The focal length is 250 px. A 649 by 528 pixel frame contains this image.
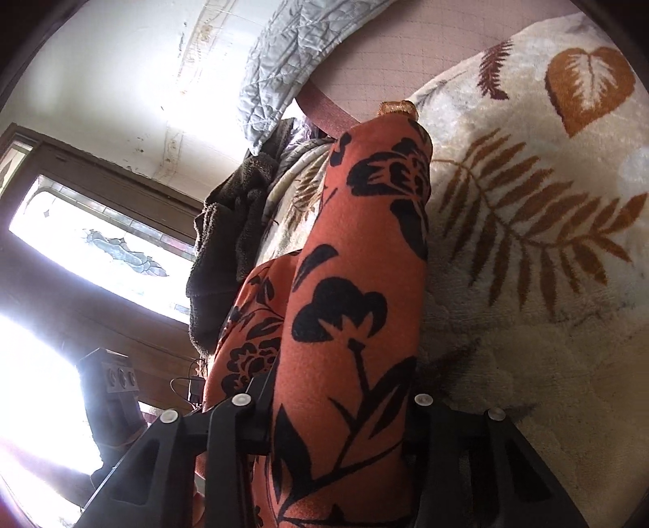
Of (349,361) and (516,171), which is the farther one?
(516,171)

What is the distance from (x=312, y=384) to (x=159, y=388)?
3.808ft

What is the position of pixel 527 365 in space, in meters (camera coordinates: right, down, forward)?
(0.099, 0.039, 0.091)

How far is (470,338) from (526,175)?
11.8 centimetres

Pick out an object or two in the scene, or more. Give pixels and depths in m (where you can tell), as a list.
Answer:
- garment [365,243]: 0.086 m
- blanket [527,325]: 0.098 m
- bright window [102,243]

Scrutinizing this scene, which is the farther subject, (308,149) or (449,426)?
(308,149)

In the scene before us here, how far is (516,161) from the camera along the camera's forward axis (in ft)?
0.412

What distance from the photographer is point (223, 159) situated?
965 millimetres

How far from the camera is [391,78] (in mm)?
313

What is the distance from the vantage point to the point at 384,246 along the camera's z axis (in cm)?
8.5

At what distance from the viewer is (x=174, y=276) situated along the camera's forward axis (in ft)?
3.364

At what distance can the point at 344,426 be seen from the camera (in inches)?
2.45

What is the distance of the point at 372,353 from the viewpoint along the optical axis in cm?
7.1

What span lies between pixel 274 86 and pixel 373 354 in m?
0.477

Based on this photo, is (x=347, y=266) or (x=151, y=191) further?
(x=151, y=191)

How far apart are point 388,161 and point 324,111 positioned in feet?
1.454

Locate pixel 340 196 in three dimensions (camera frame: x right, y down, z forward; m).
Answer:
(0.005, -0.038, 0.102)

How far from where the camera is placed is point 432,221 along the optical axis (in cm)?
18.2
